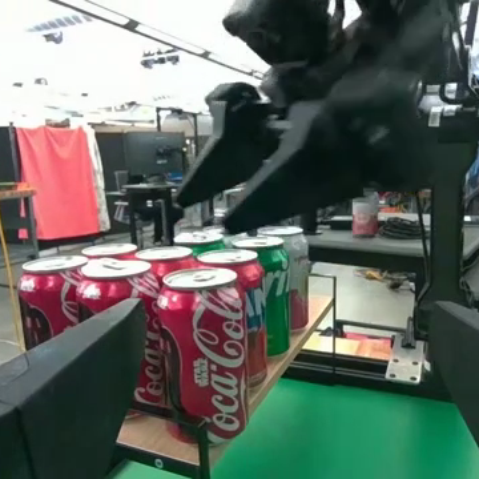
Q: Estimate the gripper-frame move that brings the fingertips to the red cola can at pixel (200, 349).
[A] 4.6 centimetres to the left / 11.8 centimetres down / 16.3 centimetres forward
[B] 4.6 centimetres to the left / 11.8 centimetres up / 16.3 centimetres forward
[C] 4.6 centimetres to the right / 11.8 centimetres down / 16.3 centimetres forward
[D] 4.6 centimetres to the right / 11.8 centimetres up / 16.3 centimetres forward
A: A
